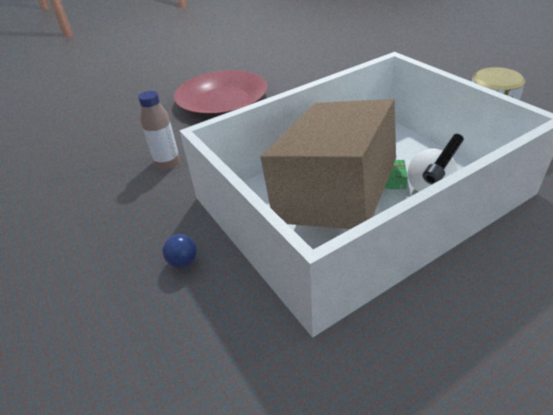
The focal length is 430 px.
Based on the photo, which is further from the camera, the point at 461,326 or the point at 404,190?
the point at 404,190

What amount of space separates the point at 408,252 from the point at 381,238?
0.230 feet

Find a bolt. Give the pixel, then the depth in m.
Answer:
(442, 160), 0.565 m

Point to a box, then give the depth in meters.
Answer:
[332, 164], 0.463 meters

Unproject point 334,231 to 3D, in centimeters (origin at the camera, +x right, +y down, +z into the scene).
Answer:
(7.8, 3.2, 58.4)

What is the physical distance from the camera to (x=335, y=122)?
21.77 inches

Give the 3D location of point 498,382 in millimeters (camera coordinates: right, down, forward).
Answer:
(214, 169, 416)

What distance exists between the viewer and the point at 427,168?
561 millimetres

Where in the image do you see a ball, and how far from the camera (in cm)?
(179, 250), 53.1 cm

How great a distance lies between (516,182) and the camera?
554 mm

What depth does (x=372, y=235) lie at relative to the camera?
424 millimetres

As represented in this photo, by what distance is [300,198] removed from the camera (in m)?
0.502

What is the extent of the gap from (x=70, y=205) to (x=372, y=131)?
1.560ft

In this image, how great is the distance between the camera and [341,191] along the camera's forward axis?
47.5cm

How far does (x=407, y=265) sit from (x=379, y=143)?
0.149 metres

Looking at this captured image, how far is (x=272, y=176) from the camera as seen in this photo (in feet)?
1.645

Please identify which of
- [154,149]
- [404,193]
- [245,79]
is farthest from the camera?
[245,79]

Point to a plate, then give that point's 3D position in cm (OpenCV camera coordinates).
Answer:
[220, 91], at (-12.1, -25.1, 93.2)

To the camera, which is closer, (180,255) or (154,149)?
(180,255)

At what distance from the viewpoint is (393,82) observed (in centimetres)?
75.0

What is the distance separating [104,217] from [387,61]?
1.708 ft
